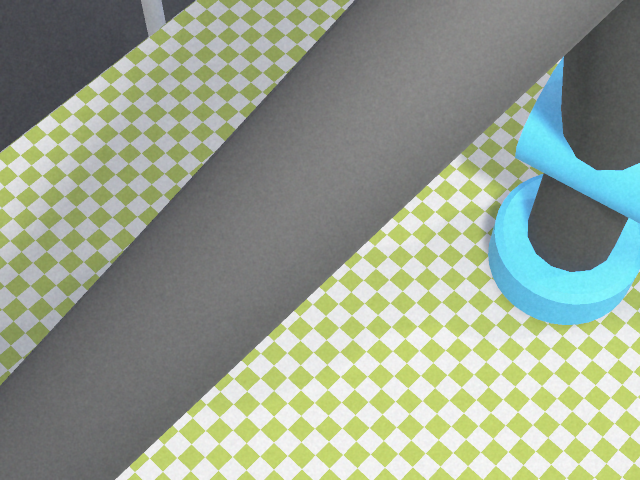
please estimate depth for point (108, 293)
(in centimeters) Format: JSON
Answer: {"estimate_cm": 32.8}
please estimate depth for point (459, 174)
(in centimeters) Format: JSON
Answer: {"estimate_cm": 67.2}
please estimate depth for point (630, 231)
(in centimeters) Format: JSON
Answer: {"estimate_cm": 61.5}
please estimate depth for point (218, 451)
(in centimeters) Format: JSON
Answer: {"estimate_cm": 59.5}
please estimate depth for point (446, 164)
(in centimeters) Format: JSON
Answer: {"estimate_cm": 30.0}
